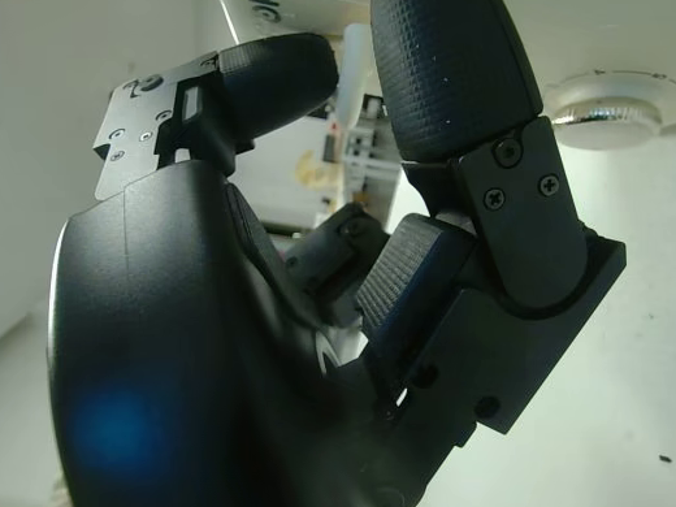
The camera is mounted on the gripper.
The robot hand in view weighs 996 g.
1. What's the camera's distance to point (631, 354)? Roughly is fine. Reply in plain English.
It's 161 millimetres away.
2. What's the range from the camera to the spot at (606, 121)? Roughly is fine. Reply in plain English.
122 millimetres from the camera.
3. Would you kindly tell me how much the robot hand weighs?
The robot hand weighs 996 g.
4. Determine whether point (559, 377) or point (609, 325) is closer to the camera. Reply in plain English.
It looks like point (609, 325) is nearer.
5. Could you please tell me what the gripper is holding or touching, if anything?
The gripper does not appear to be holding anything.
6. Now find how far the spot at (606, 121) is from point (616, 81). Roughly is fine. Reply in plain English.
I'd say 12 millimetres.
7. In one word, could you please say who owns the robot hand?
Unknown
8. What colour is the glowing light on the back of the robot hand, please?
Blue
